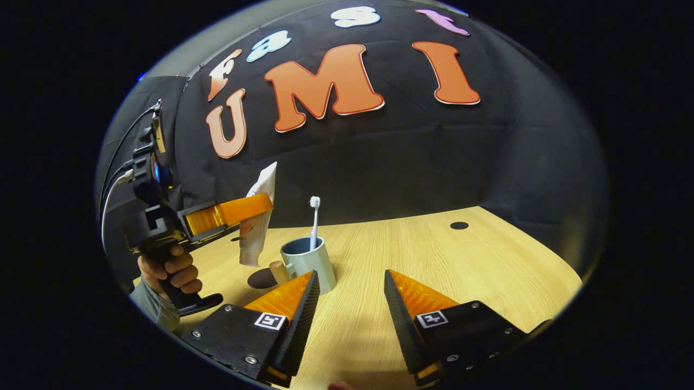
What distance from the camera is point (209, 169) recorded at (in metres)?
0.64

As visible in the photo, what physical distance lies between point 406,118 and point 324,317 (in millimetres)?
534

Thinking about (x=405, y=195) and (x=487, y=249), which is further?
(x=405, y=195)

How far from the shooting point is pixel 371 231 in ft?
1.65

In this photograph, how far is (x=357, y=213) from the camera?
1.936 ft

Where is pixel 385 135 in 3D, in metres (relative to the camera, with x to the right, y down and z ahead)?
(0.104, -0.206, 0.454)

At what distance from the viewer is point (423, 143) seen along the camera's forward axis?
0.44 meters

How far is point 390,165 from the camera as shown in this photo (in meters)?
0.49

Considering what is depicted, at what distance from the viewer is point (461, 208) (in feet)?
1.66

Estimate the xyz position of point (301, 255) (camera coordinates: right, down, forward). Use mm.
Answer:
(-65, 86, 223)

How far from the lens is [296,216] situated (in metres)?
0.65

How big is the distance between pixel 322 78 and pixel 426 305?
1.938ft

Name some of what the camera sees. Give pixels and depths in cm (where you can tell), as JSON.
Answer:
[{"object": "white toothbrush", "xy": [314, 222]}, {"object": "dark round coaster", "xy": [262, 278], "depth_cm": 30.1}, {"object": "wooden desktop", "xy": [434, 260], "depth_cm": 28.5}, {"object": "toothpaste tube", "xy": [257, 225]}, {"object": "pale blue cup", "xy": [309, 262], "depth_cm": 22.8}]

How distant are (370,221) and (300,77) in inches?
23.48

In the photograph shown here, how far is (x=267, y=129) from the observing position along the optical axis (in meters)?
0.51

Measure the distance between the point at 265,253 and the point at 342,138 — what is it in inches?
17.36

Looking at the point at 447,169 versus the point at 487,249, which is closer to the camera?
the point at 487,249
